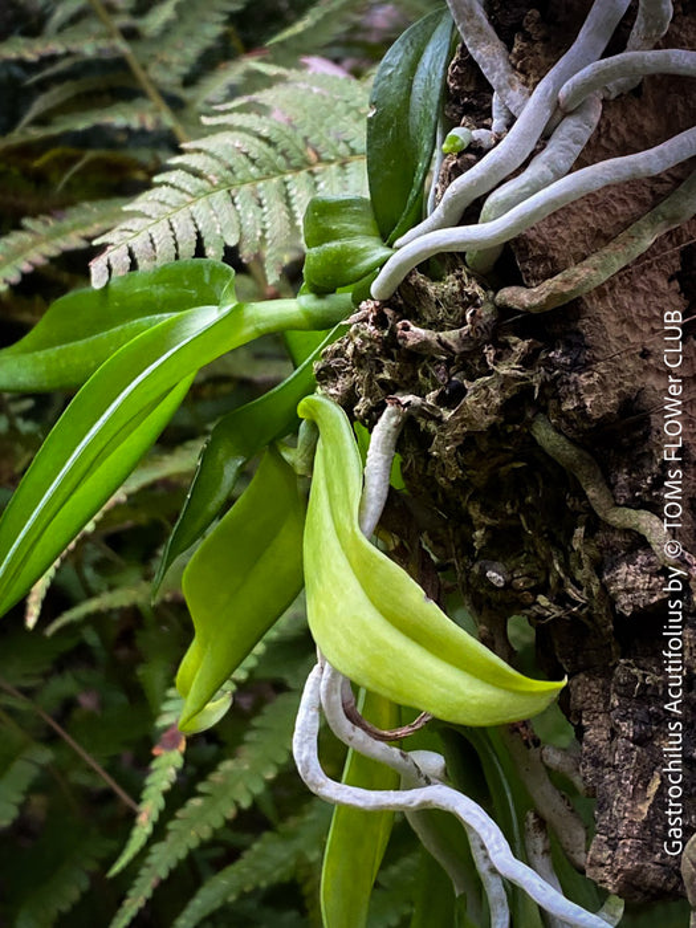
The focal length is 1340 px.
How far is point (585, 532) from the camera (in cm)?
45.4
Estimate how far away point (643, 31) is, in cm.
43.4
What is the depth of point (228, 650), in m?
0.494
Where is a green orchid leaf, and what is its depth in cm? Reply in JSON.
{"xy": [391, 606], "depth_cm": 41.4}
